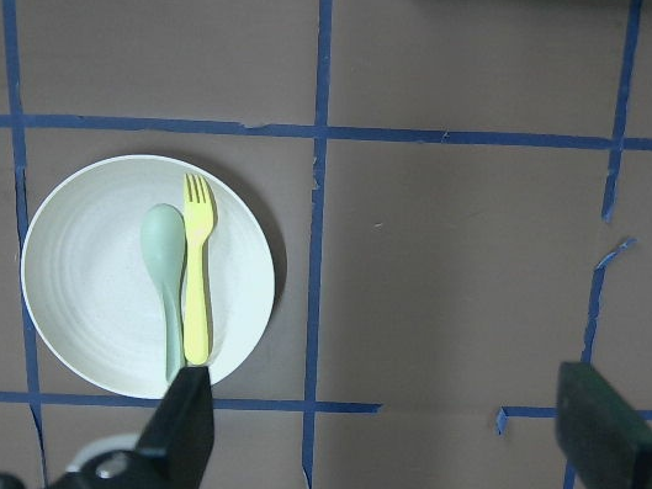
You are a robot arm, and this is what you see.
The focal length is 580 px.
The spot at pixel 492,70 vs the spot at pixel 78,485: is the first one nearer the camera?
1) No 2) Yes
1
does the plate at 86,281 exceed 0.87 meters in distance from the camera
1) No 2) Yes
1
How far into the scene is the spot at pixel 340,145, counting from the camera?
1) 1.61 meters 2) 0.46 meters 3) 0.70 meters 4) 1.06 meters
2
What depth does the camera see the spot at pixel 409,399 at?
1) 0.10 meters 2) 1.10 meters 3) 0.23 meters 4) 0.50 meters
4
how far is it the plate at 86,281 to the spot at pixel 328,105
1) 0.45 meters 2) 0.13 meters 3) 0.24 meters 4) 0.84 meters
3
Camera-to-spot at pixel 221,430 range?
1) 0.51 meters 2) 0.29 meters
1
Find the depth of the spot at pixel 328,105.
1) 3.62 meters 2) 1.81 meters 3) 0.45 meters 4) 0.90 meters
3
